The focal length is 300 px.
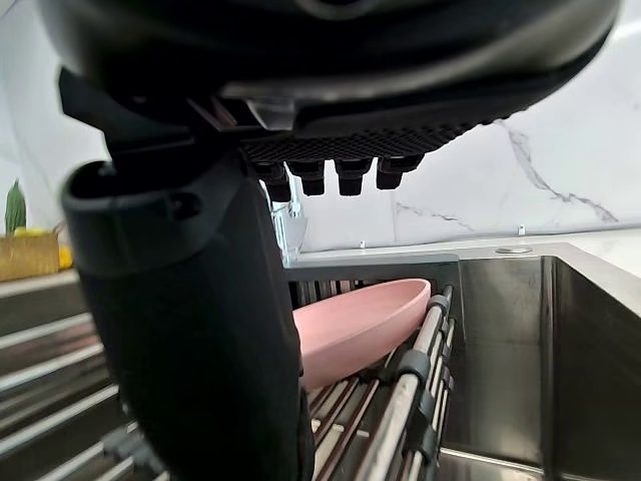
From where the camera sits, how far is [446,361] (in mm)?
185

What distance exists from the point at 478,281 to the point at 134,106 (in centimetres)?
29.3

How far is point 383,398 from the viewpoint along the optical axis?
0.124 m

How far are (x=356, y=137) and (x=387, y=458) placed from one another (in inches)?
3.90

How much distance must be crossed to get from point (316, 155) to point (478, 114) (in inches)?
1.55

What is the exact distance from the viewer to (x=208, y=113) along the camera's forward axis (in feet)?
0.169

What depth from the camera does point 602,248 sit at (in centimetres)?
31.7

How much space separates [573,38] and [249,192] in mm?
57

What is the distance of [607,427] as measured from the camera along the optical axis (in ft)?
0.546

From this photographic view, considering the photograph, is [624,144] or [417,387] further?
[624,144]

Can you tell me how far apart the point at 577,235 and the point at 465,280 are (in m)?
0.177

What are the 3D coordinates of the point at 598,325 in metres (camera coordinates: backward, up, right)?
(-0.171, -0.046, 0.155)

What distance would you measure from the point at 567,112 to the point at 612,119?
0.045 m

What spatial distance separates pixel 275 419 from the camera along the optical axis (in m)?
0.067

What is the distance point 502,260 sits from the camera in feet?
0.882

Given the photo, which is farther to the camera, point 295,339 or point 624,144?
point 624,144

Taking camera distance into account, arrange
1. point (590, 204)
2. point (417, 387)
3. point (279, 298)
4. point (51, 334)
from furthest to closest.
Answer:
point (590, 204), point (51, 334), point (417, 387), point (279, 298)

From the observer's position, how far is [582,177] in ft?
1.141

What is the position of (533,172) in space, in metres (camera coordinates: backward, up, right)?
(-0.368, 0.088, 0.252)

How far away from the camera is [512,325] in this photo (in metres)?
0.274

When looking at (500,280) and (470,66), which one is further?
(500,280)

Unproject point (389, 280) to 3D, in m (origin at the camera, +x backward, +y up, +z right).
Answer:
(-0.314, -0.036, 0.065)

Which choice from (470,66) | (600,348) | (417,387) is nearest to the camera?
(470,66)
